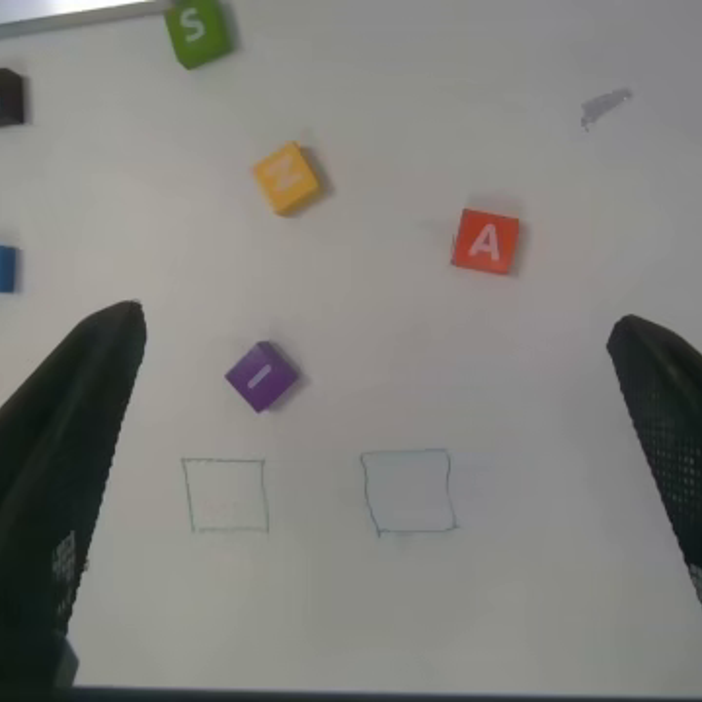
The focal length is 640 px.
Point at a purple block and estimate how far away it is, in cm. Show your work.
Pixel: (260, 377)
Edges: (243, 356), (282, 395)
Apparent span = √((282 - 243)² + (395 - 356)²) = 55 px
Physical span ≈ 3.1 cm
Depth = focal length · physical span / apparent span = 640 · 3.1 / 55 = 36.1 cm
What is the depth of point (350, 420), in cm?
36.9
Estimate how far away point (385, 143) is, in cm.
35.4
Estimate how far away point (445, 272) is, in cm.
35.3
